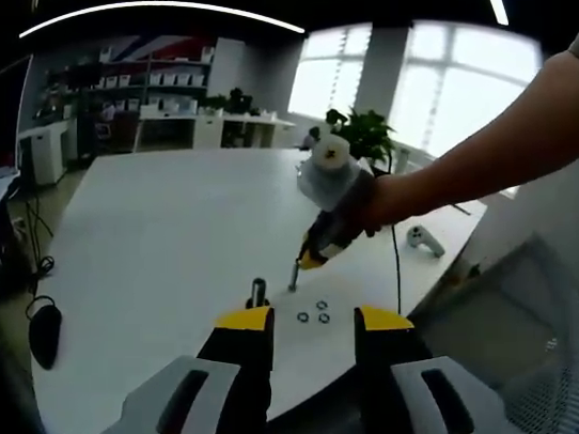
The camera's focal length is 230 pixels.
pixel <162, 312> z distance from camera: 28.9 centimetres
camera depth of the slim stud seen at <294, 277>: 37.4 centimetres
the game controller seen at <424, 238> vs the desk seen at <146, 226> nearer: the desk
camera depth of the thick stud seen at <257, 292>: 30.5 centimetres
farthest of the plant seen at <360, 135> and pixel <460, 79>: pixel <460, 79>
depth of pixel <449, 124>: 200.8 centimetres
